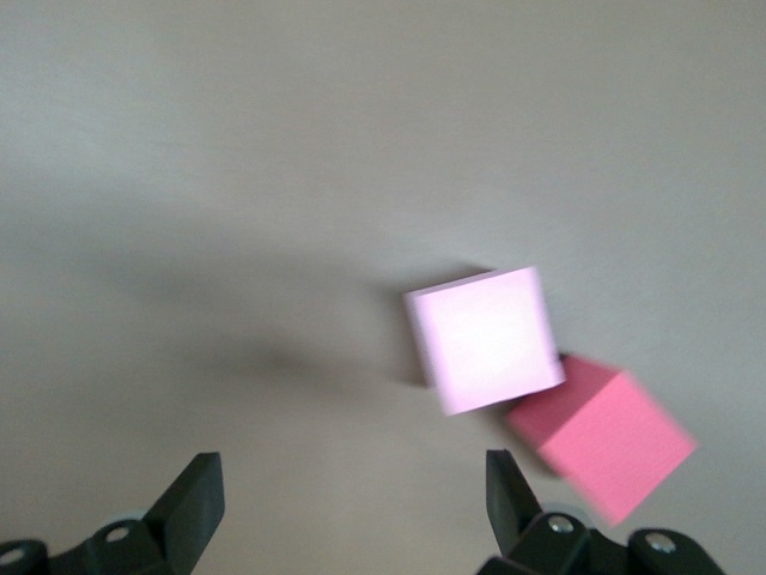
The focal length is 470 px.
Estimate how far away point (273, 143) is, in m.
0.279
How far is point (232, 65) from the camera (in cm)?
27.7
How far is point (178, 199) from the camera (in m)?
0.277
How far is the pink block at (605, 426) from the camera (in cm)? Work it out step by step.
Real size ≈ 6.1 cm
Edge pixels: (559, 473), (643, 389)
Size in pixels = √((643 - 559)² + (473 - 389)²) = 119 px
Depth = focal length · real size / size in pixels = 470 · 6.1 / 119 = 24.1 cm
